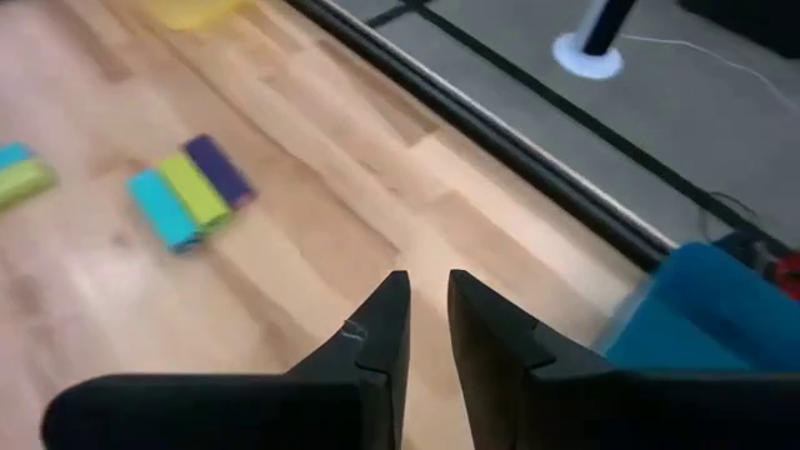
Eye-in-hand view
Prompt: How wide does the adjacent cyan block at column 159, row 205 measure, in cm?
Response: 2.6 cm

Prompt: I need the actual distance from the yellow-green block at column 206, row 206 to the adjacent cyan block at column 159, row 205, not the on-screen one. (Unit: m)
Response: 0.036 m

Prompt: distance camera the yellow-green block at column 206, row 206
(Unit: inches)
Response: 12.2 in

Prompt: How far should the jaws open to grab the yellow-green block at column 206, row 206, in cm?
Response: 2.3 cm

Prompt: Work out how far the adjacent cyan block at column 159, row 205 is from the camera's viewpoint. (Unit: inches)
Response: 12.1 in

